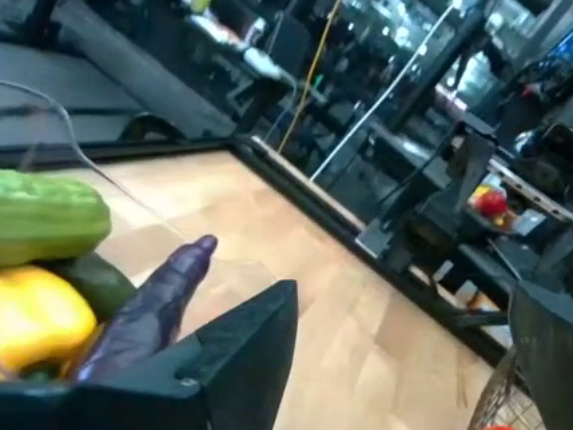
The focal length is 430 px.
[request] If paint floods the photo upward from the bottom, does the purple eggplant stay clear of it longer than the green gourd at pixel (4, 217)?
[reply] no
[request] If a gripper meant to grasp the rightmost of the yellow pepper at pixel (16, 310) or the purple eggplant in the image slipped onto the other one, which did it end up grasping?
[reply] the yellow pepper
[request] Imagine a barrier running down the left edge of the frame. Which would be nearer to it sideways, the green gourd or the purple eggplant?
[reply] the green gourd
